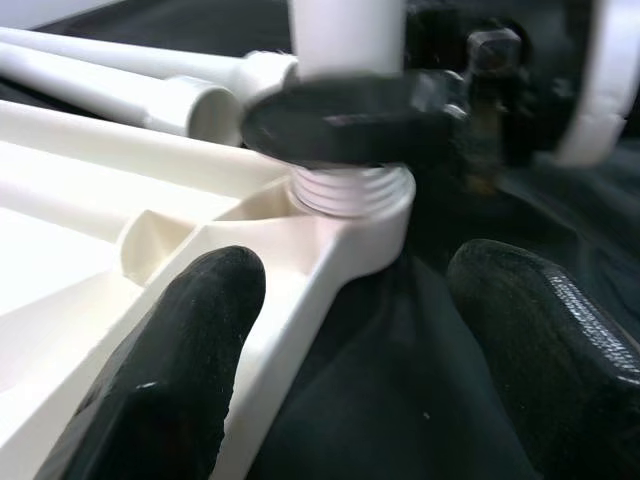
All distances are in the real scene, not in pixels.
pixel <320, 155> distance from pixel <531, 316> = 6.7 cm.
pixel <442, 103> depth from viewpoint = 10.3 cm.
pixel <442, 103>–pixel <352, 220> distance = 5.7 cm.
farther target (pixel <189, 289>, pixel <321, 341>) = Pixel <321, 341>.
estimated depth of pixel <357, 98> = 10.3 cm.
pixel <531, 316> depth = 6.8 cm.
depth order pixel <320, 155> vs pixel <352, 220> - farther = Pixel <352, 220>.
